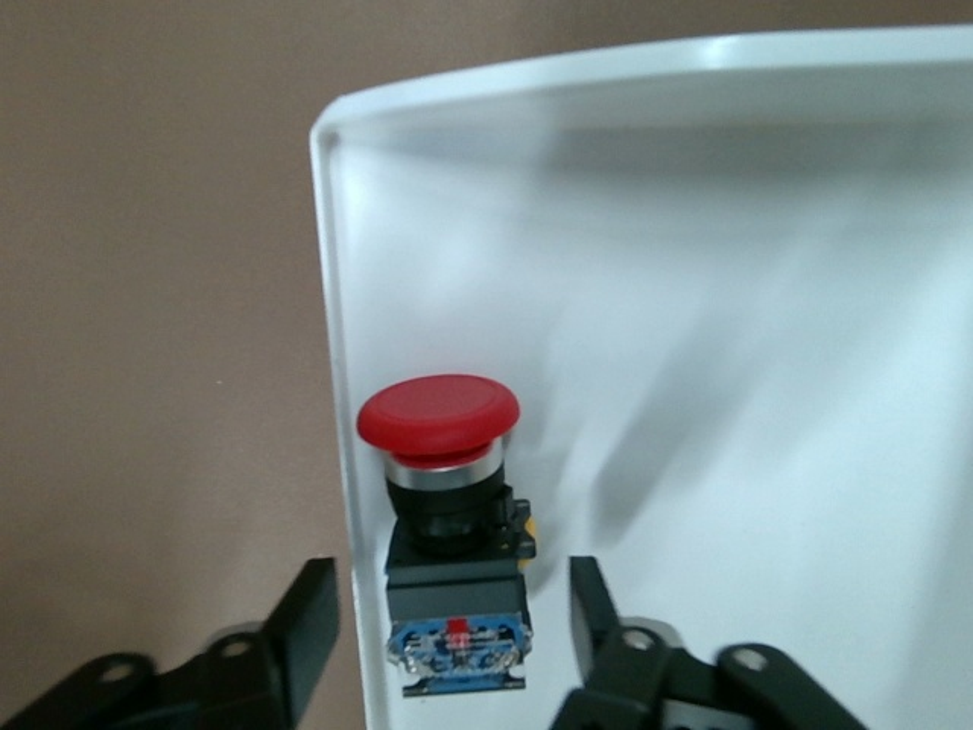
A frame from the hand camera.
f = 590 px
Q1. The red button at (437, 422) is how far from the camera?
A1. 15.3 centimetres

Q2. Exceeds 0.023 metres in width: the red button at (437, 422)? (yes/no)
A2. yes

